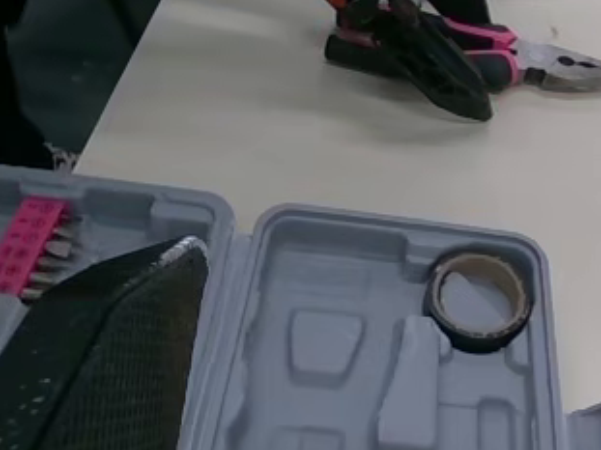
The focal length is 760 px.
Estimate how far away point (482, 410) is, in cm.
27.1
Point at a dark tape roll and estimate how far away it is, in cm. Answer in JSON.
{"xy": [476, 265], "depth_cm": 30.6}
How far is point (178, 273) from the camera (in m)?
0.092
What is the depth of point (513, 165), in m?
0.364
